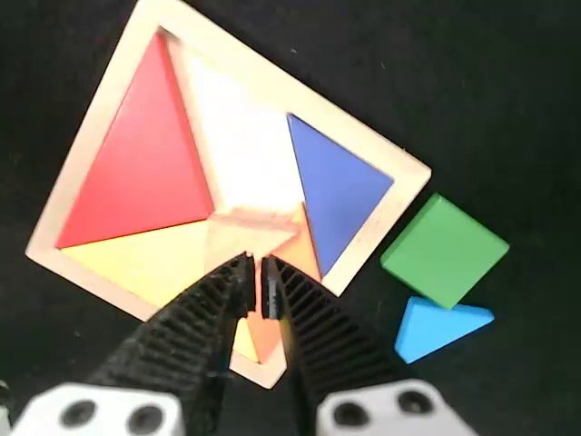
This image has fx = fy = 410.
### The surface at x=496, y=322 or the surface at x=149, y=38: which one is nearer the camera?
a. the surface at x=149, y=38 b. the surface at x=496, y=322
a

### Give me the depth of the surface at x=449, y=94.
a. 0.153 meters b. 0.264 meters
a

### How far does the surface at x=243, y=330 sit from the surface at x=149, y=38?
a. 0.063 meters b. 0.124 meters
b

